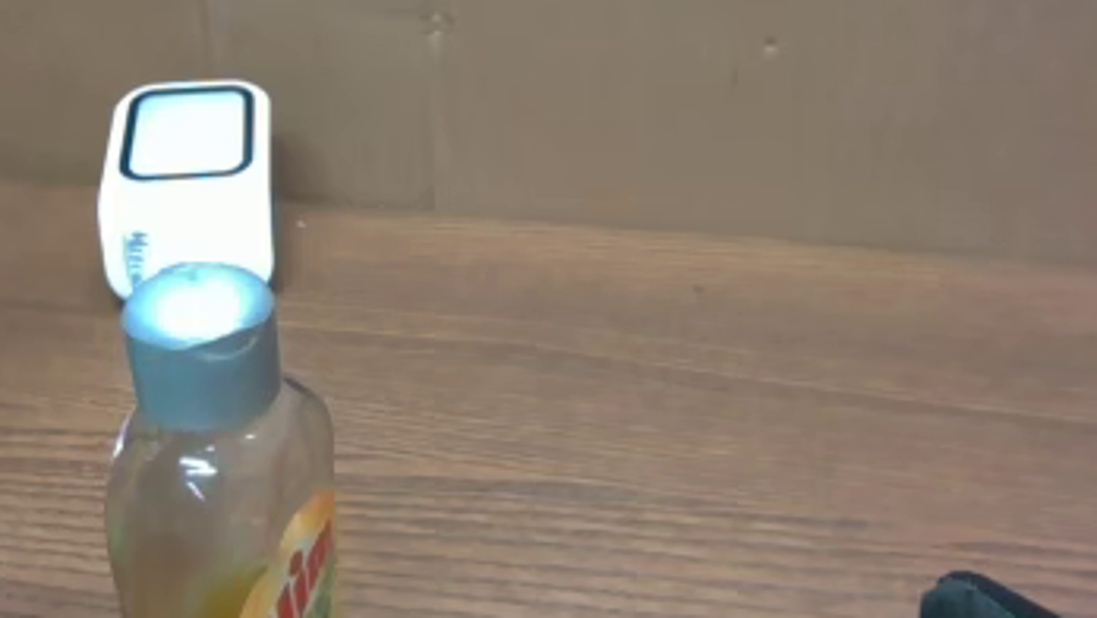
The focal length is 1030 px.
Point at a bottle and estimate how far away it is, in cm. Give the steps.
Position in the image: (222, 499)
Edges: (112, 554), (332, 534)
Size in the image = √((332 − 112)² + (554 − 534)²) = 221 px
Actual size ≈ 4.7 cm
Depth = focal length × actual size ÷ size in the image = 1030 × 4.7 ÷ 221 = 21.9 cm
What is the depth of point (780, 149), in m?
0.589
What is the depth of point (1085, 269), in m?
0.570
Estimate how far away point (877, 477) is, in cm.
40.8
